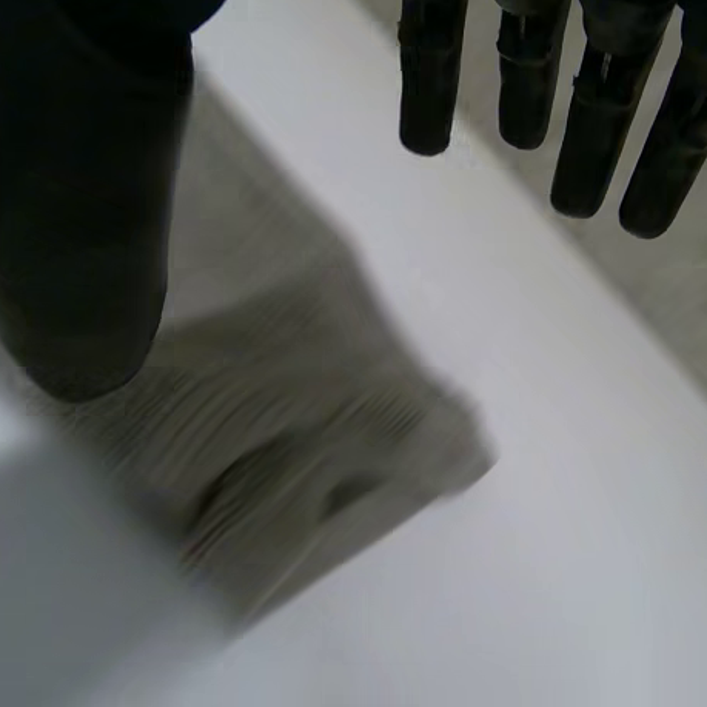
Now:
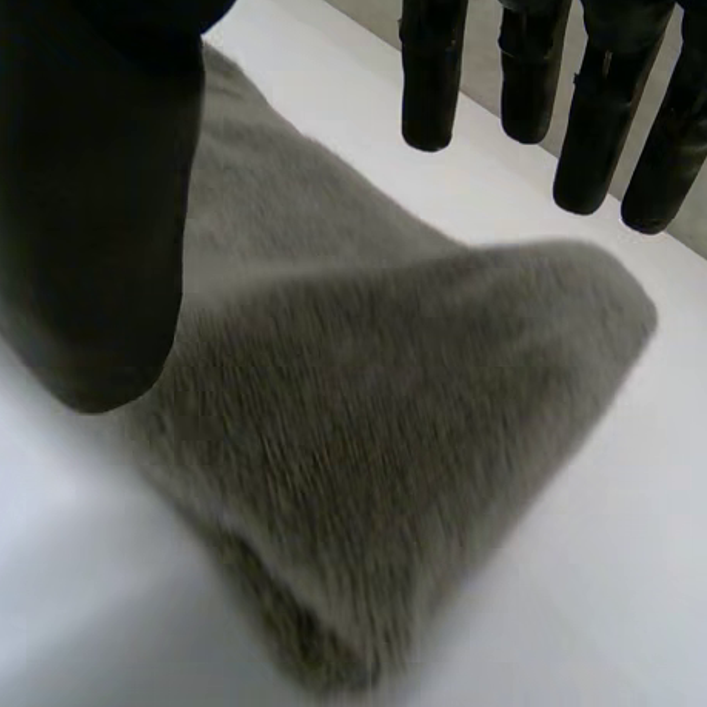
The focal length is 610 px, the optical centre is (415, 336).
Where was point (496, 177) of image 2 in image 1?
[291, 33]
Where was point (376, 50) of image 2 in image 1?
out of view
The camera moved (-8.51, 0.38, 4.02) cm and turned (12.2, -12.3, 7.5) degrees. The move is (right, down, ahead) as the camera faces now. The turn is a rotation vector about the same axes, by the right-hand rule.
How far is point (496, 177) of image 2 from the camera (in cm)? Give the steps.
In image 1: (291, 33)
Lens distortion: small
Corrected for the turn = (291, 33) rotated by (-12.2, 12.3, -7.5) degrees = (401, 195)
Parallax in x = 401 - 496 = -95 px
Pixels from centre = 401 - 415 = -14 px
Depth = (focal length * move right - pixels from centre * move ahead) / parallax = (610 * (-8.51) - (-14) * 4.02) / (-95) = (-5191.1 - (-56.28)) / (-95) = -5134.82 / (-95) = 54.1 cm
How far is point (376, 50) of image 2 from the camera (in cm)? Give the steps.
In image 1: out of view, so can't triangulate
Estimated depth ~ 72.5 cm
